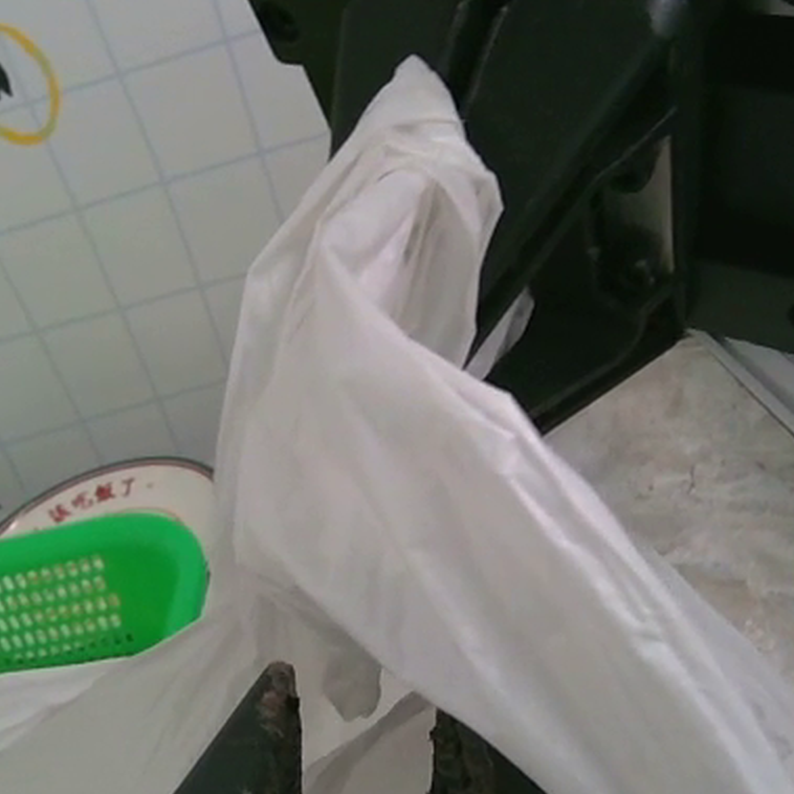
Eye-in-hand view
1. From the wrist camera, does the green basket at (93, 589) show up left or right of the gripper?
left
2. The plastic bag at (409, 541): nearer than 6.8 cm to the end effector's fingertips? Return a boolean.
true
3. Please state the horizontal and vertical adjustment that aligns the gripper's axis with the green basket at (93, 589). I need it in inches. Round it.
left: 6 in, then down: 8 in
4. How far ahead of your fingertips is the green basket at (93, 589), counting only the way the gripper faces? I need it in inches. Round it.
about 11 in
